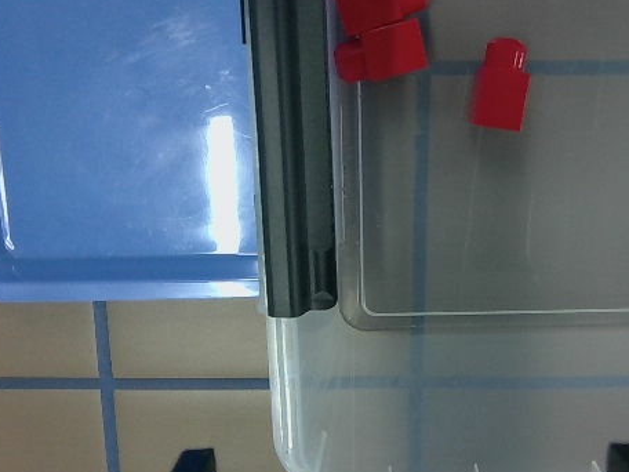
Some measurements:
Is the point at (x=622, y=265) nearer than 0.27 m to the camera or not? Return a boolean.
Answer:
False
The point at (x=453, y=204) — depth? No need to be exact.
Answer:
About 0.46 m from the camera.
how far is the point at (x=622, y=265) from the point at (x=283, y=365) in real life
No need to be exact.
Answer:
Just about 0.29 m.
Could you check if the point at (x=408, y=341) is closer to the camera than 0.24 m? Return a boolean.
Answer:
False
